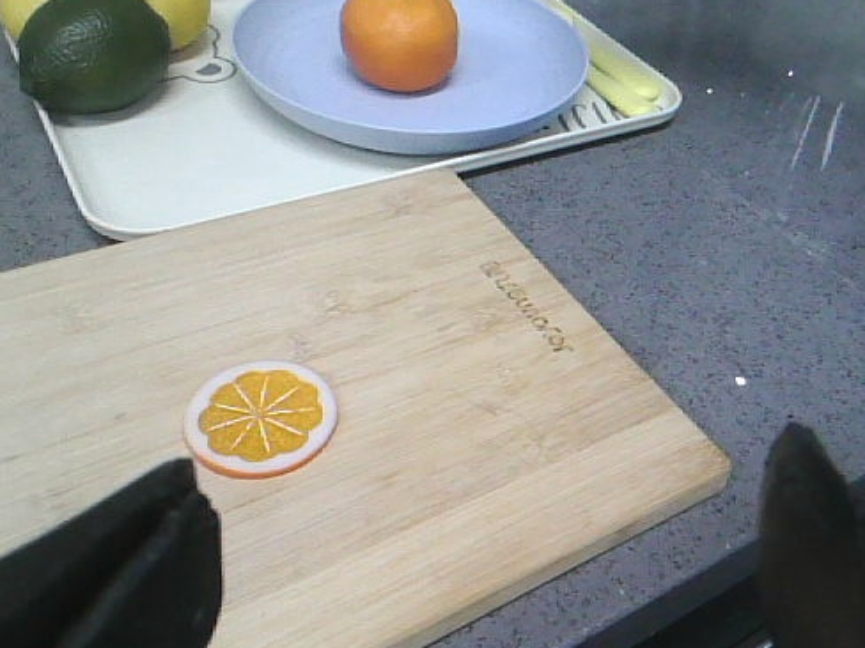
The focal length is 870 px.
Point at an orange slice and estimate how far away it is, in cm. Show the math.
Position in the image: (259, 420)
Endpoints: (185, 419), (335, 419)
Size in pixels = 335 - 185 = 150 px
Physical size ~ 5.6 cm
Distance from the camera = focal length * physical size / size in pixels = 870 * 5.6 / 150 = 32.5 cm
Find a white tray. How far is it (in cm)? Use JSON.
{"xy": [197, 154], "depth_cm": 48.9}
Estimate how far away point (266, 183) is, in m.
0.476
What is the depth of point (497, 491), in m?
0.331
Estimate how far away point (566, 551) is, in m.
0.316
